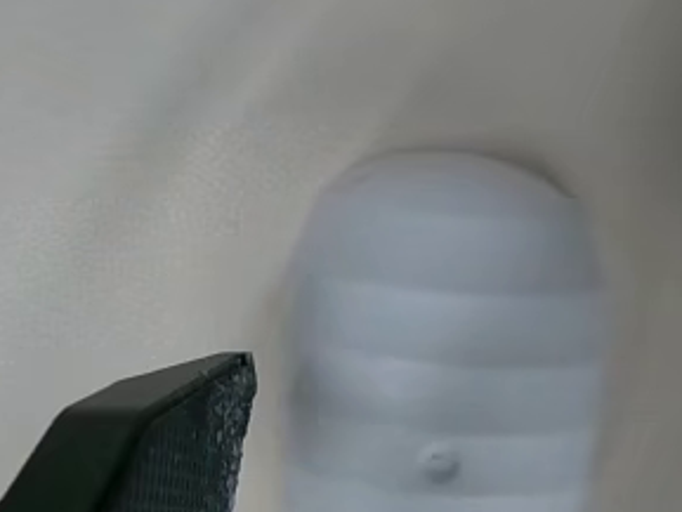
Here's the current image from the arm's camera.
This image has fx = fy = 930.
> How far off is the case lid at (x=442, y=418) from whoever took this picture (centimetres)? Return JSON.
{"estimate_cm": 12.2}
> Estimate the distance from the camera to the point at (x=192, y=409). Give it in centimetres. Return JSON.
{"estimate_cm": 8.5}
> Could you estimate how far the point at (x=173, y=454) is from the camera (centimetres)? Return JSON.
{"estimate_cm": 8.0}
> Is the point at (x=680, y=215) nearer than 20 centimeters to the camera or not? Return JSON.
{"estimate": true}
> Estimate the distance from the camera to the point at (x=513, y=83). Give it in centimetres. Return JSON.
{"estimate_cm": 12.5}
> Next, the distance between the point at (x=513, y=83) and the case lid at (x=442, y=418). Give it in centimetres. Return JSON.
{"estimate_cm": 4.6}
